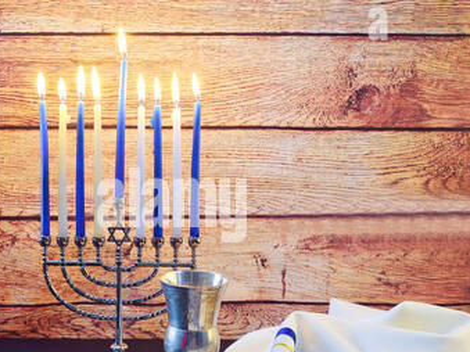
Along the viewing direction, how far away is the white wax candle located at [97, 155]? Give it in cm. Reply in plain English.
Roughly 76.9 centimetres.
